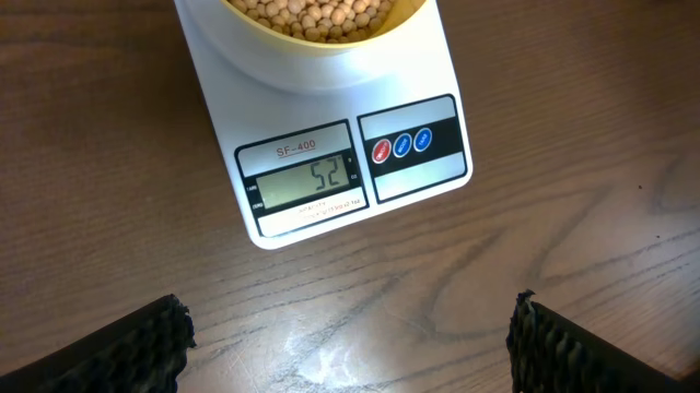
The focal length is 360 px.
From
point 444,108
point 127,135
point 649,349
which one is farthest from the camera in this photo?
point 649,349

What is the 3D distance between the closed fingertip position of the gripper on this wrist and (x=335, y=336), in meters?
0.150

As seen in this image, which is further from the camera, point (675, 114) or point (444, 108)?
point (675, 114)

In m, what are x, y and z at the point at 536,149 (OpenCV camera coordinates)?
(0.141, -0.037, 0.273)

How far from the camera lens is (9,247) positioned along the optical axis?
0.185m

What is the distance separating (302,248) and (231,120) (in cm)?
8.8

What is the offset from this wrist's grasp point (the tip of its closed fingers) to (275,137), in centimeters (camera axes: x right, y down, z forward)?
(-4.3, -6.7, 10.4)

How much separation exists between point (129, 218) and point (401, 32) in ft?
0.619

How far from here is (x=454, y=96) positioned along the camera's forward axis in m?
0.229

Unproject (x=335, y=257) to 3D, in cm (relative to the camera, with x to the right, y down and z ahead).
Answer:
(-1.2, 3.9, 23.2)

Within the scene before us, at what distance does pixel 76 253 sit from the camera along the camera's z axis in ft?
0.634

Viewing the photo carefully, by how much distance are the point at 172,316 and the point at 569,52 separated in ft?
1.062

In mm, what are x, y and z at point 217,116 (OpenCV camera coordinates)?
(-73, -43, 190)

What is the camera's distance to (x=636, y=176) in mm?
300

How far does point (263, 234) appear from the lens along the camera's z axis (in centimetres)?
20.3

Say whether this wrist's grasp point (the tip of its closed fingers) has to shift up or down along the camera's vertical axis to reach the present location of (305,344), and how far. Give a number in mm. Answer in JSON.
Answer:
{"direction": "down", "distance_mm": 61}

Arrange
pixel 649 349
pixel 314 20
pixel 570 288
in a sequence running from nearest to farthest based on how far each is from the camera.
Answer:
1. pixel 314 20
2. pixel 570 288
3. pixel 649 349

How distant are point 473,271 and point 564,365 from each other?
0.611 ft

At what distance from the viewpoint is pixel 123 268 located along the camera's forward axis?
199 mm

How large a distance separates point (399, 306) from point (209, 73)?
186mm

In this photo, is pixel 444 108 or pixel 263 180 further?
pixel 444 108

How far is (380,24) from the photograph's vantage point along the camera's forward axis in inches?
7.20

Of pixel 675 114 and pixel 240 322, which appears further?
pixel 675 114

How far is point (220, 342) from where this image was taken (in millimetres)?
214

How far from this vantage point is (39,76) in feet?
0.617

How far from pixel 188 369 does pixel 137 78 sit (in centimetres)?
17.2

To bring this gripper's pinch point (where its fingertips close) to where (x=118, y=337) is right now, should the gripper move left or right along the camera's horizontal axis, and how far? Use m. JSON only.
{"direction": "left", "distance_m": 0.047}
